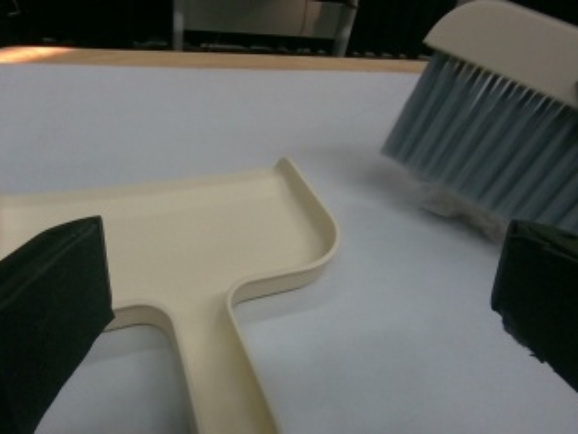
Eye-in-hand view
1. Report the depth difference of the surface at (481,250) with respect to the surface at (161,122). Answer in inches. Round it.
-2
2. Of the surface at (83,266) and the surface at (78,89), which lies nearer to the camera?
surface at (83,266)
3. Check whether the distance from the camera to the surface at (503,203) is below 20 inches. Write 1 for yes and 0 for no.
1
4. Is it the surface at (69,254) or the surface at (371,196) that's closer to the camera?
surface at (69,254)
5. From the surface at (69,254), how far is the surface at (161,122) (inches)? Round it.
10
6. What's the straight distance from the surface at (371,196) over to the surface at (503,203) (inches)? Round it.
3
